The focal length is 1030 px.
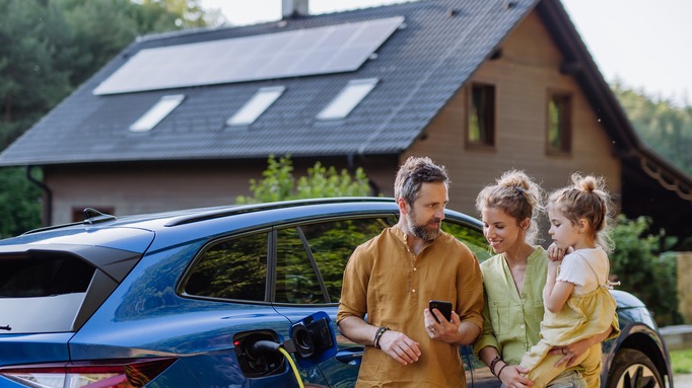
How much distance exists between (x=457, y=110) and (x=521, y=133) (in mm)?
2339

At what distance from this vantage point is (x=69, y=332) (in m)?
3.64

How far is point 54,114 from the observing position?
2737cm

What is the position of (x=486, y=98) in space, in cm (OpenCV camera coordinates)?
(292, -198, 2146)

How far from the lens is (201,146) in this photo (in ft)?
71.3

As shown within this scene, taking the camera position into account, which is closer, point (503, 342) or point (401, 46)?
point (503, 342)

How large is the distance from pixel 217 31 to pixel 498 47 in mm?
10556

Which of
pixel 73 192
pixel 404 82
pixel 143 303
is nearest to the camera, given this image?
pixel 143 303

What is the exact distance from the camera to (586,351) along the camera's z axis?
13.5 ft

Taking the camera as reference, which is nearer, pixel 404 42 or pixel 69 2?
pixel 404 42

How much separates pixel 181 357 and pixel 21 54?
4129cm

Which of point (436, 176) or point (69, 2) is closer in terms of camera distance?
point (436, 176)

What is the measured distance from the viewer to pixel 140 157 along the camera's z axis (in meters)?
22.7

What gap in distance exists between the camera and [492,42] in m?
20.0

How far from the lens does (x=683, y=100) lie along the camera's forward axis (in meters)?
67.8

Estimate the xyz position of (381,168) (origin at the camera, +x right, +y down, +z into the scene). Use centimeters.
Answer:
(64, -46, 1891)

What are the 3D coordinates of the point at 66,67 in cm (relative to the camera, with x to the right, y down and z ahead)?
(-1249, -567, 4614)

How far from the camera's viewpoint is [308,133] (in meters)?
20.1

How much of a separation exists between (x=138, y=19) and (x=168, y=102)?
33442 millimetres

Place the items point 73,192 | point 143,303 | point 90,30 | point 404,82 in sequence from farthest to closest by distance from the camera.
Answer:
point 90,30, point 73,192, point 404,82, point 143,303

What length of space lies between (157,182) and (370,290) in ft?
64.9

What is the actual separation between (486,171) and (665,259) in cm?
566

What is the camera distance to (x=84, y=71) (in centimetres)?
4702
